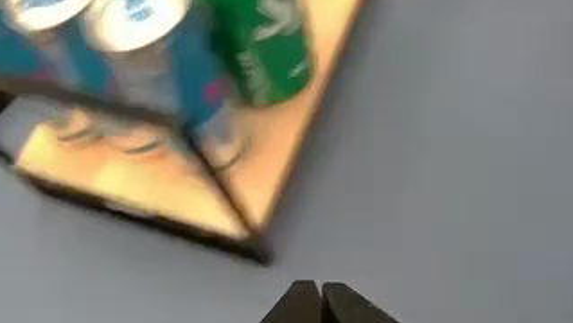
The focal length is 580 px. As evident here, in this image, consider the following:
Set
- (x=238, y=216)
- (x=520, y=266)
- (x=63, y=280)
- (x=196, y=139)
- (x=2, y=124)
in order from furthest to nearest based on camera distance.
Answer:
(x=2, y=124) → (x=63, y=280) → (x=520, y=266) → (x=238, y=216) → (x=196, y=139)

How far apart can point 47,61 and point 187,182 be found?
0.12m

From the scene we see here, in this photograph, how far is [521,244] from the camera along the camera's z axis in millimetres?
380

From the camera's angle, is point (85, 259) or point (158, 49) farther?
point (85, 259)

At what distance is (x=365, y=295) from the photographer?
38.2 cm

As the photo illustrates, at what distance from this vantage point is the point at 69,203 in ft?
1.48

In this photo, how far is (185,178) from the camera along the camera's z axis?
0.39 m

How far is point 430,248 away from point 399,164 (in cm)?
6.7

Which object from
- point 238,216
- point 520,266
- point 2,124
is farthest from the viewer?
point 2,124

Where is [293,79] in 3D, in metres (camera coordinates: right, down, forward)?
(0.004, -0.052, 0.383)

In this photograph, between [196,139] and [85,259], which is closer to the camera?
[196,139]

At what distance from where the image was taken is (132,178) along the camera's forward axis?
0.40 metres

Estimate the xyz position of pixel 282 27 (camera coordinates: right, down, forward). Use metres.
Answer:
(-0.003, -0.077, 0.343)

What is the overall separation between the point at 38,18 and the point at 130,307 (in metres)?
0.21

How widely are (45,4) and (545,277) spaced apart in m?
0.33

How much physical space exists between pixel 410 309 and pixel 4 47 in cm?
29.1

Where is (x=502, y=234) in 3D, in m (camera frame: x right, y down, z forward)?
(0.141, 0.048, 0.385)

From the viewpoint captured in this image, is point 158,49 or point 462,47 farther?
point 462,47

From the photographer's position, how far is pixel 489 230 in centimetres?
38.8

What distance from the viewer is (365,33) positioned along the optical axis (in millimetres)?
480

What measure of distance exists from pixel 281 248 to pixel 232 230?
52mm

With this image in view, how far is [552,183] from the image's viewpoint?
1.296 ft

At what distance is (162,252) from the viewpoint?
0.42 meters
